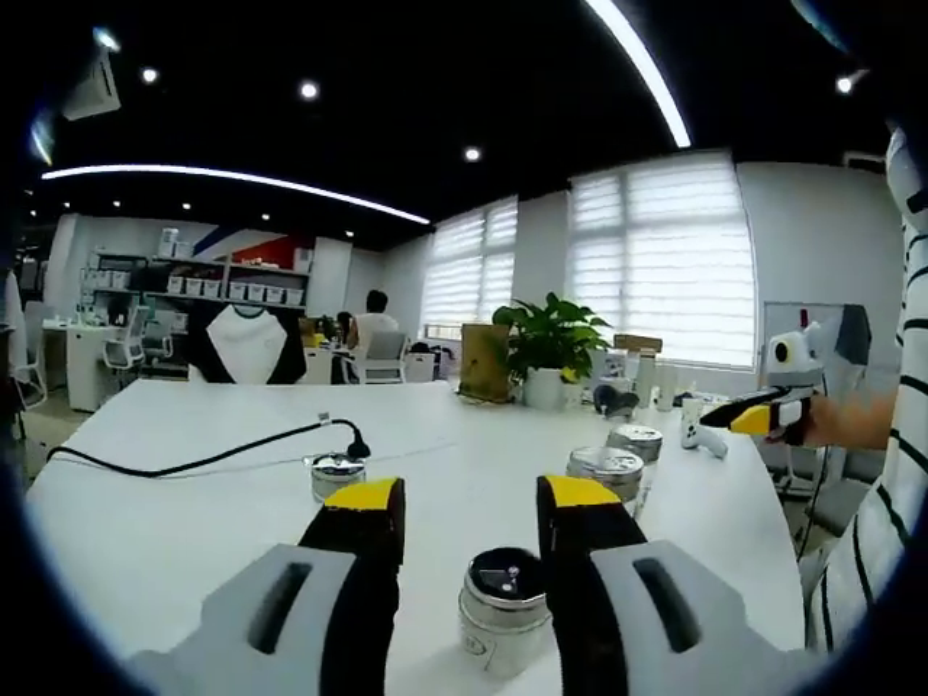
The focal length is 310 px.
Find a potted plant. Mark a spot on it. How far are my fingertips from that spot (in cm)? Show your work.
Where the fingertips would meet: pixel (468, 462), depth ≈ 12.4 cm
Potted plant: pixel (553, 337), depth ≈ 88.7 cm
Ahead = object depth − fingertip depth = 88.7 − 12.4 = 76.3 cm
Right of the fingertips ≈ 23.7 cm
Down from the fingertips ≈ -7.3 cm
Total distance = √(ahead² + right² + down²) = √(76.3² + 23.7² + (-7.3)²) = 80.2 cm
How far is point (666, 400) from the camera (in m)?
0.932
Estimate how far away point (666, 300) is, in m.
2.029
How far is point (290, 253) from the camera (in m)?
4.214
